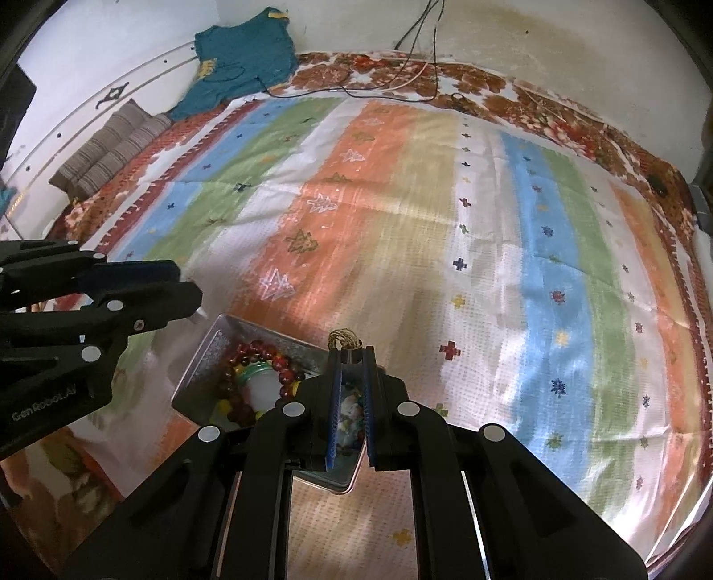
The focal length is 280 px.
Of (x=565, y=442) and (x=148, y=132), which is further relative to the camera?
(x=148, y=132)

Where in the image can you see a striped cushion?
[112,156]

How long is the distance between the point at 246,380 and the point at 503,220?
371 mm

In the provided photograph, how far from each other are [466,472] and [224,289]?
28.0 cm

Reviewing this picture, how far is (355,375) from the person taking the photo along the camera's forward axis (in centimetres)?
11.6

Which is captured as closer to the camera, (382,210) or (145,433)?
(145,433)

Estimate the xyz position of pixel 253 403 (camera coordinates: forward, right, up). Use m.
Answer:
(0.217, -0.091, -0.099)

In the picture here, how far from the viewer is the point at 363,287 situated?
287mm

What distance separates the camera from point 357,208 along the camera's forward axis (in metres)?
0.35

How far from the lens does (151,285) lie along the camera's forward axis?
91mm

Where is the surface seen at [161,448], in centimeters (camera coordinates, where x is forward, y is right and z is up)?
(17.8, -18.4, -14.7)

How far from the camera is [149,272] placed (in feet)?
0.36

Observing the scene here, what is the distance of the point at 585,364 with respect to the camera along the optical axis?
226 mm

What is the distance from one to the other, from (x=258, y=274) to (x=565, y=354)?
1.174ft

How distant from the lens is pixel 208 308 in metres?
0.26

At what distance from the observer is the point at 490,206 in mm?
350

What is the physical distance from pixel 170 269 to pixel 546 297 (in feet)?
1.18

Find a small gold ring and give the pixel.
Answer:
(344, 339)
